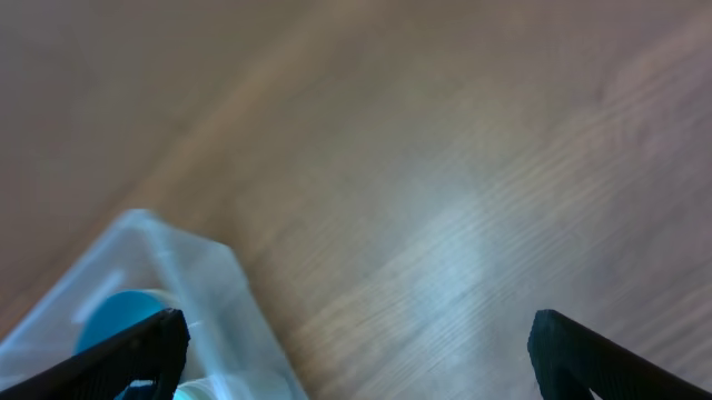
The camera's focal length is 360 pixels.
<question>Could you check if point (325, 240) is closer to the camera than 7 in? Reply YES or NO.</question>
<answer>NO.</answer>
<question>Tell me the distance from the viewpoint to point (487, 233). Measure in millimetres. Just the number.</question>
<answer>368</answer>
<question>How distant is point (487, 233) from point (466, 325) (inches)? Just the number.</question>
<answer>3.7</answer>
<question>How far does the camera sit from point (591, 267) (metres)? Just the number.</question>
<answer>0.325</answer>
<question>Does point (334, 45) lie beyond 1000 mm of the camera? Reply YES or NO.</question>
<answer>NO.</answer>
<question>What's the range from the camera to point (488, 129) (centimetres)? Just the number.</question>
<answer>39.5</answer>
